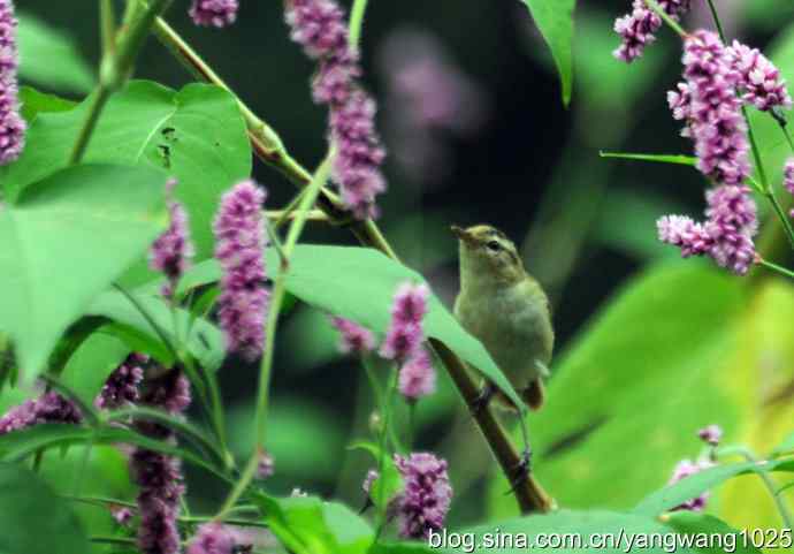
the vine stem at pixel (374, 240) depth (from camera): 116.4 centimetres
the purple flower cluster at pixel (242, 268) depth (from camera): 96.0 centimetres
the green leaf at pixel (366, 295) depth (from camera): 100.6 centimetres
